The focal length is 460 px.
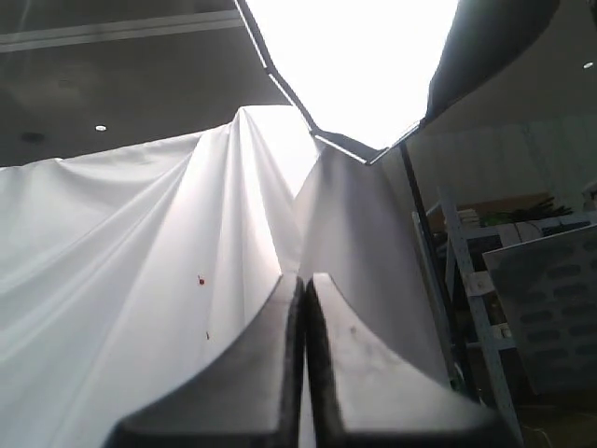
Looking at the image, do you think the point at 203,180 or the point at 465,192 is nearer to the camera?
the point at 203,180

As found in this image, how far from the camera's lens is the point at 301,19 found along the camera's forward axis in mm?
724

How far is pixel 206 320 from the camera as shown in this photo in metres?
0.845

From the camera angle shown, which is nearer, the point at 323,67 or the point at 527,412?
the point at 323,67

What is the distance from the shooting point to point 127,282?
0.888m

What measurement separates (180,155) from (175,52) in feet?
5.051

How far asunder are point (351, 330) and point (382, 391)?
0.88 inches

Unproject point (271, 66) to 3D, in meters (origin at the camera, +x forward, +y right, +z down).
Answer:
(0.852, -0.047, -0.256)

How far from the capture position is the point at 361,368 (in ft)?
0.237

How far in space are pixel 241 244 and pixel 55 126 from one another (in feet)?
7.681

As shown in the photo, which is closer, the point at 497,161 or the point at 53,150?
the point at 53,150

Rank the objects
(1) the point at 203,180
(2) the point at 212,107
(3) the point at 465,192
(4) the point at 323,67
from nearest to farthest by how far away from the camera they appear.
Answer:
(4) the point at 323,67
(1) the point at 203,180
(2) the point at 212,107
(3) the point at 465,192

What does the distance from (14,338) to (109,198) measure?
297mm

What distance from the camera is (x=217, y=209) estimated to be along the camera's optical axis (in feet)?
2.965

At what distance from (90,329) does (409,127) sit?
0.666 metres

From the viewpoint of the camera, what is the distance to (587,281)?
2.801ft

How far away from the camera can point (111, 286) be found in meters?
0.875

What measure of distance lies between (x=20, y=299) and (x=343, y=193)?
0.630 m

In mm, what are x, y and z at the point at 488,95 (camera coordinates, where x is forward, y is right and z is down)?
(3185, 1312, -753)

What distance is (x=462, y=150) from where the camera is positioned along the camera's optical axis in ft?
11.844

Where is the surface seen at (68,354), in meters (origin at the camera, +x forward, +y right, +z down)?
(0.829, -0.409, 0.266)

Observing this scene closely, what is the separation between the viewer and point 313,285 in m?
0.107

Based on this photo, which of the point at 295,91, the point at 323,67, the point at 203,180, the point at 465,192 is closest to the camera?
the point at 323,67
